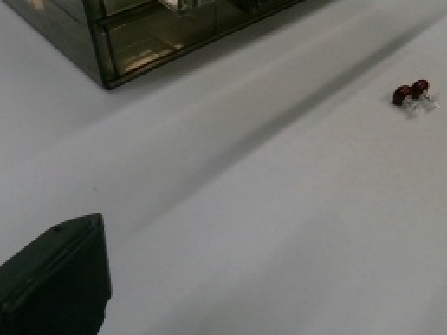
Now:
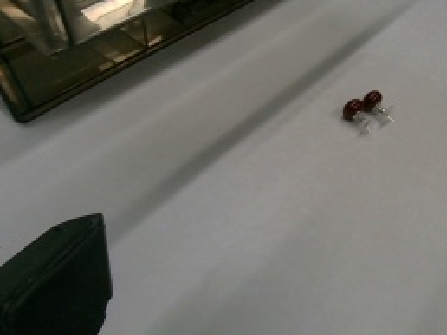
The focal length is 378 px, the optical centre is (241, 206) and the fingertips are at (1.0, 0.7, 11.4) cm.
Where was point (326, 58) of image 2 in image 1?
[376, 50]
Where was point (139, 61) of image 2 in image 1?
[208, 44]
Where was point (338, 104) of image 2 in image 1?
[389, 90]
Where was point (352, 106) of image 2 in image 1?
[402, 92]
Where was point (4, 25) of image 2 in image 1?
out of view
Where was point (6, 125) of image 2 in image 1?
[93, 91]
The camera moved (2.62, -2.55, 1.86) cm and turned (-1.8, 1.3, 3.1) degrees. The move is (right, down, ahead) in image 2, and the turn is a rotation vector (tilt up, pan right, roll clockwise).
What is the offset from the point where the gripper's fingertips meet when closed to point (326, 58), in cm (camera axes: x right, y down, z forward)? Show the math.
In image 1: (376, 50)
Lens distortion: small
With the camera's turn undone = (376, 50) rotated by (1.8, -1.3, -3.1) degrees = (359, 30)
Shift in x = 359 - 326 = 33 px
Pixels from centre = 359 - 241 = 118 px
Depth = (focal length * move right - pixels from centre * move ahead) / shift = (378 * 2.62 - 118 * 1.86) / 33 = (990.36 - 219.48) / 33 = 770.88 / 33 = 23.4 cm
Right of the camera = (x - centre x) * depth / focal length = (326 - 241) * 23.4 / 378 = 5.3 cm
Down from the camera = (y - centre y) * depth / focal length = (58 - 206) * 23.4 / 378 = -9.2 cm
From the fingertips = (right, down, depth) - fingertips = (5.3, -9.2, 23.4) - (1.0, 0.7, 11.4) = (4.3, -9.9, 12.0) cm
Between the fingers? no
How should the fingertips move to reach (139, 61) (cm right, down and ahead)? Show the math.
In image 1: (208, 44)
Lens distortion: small
With the camera's turn undone = (208, 44) rotated by (1.8, -1.3, -3.1) degrees = (190, 32)
Shift in x = 190 - 139 = 51 px
Pixels from centre = 190 - 241 = -51 px
Depth = (focal length * move right - pixels from centre * move ahead) / shift = (378 * 2.62 - (-51) * 1.86) / 51 = (990.36 - (-94.86)) / 51 = 1085.22 / 51 = 21.3 cm
Right of the camera = (x - centre x) * depth / focal length = (139 - 241) * 21.3 / 378 = -5.7 cm
Down from the camera = (y - centre y) * depth / focal length = (61 - 206) * 21.3 / 378 = -8.2 cm
From the fingertips = (right, down, depth) - fingertips = (-5.7, -8.2, 21.3) - (1.0, 0.7, 11.4) = (-6.7, -8.9, 9.9) cm
Between the fingers? no
